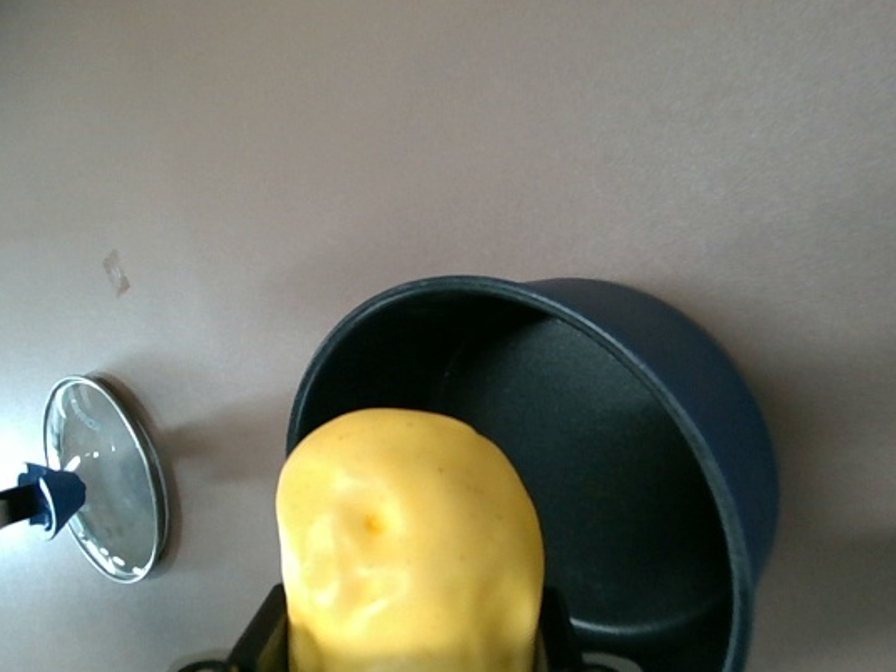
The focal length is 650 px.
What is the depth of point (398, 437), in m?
0.142
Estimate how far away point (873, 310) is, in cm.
20.8
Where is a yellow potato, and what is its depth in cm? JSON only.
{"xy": [413, 555], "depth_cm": 13.1}
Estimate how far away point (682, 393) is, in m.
0.172
